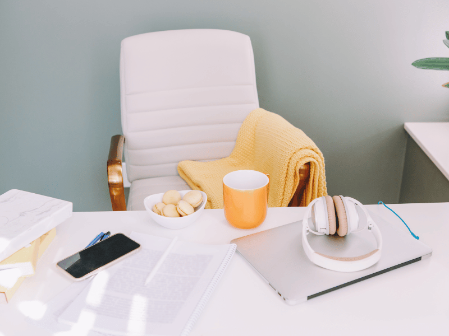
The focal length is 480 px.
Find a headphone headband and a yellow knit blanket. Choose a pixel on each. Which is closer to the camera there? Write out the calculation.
Headphone headband: at (343, 260), depth ≈ 77.9 cm
Yellow knit blanket: at (263, 157), depth ≈ 143.1 cm
Compare the depths: 77.9 < 143.1
Closer to the camera: headphone headband
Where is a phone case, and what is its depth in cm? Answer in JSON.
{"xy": [101, 267], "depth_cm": 80.8}
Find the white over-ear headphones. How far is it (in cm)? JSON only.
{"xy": [343, 226], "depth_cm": 81.7}
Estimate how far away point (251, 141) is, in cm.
152.6
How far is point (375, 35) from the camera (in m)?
1.666
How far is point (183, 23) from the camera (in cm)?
165.5
